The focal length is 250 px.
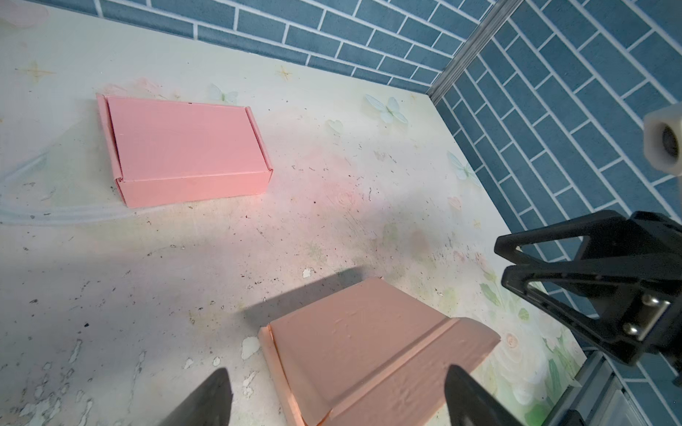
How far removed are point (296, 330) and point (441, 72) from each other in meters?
0.808

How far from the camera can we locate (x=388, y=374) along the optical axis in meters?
0.170

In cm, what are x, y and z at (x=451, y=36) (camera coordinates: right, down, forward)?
(28.2, -41.8, 67.8)

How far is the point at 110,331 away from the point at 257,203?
0.615 ft

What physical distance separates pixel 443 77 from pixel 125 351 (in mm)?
897

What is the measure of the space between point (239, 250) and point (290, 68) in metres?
0.383

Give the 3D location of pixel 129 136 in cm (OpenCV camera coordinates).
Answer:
(-21.4, -7.2, 25.2)

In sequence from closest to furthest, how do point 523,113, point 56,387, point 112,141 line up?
point 56,387 < point 112,141 < point 523,113

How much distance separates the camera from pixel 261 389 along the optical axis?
0.229 m

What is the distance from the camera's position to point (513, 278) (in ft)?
0.583

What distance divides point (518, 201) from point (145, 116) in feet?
2.524

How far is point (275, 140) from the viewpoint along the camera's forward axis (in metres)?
0.400

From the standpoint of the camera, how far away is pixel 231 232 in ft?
0.964

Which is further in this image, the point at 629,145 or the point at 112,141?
the point at 629,145

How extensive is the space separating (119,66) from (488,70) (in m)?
0.788

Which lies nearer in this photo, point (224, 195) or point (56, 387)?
point (56, 387)

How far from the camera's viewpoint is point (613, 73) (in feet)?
1.666

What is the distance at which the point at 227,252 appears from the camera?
0.280 metres

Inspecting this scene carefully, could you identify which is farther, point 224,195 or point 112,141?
point 224,195

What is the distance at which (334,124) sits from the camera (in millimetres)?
492

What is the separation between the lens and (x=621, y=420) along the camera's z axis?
0.452 metres

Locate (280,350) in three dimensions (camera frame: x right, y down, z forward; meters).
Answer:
(-0.053, 0.113, 0.206)

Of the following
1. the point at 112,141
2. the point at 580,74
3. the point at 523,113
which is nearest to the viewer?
the point at 112,141
